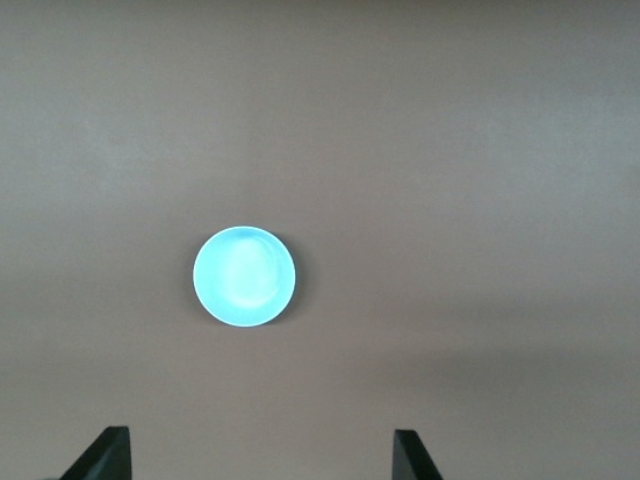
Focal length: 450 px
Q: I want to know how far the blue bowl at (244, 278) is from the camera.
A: 56.7 cm
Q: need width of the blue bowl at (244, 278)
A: 12.3 cm
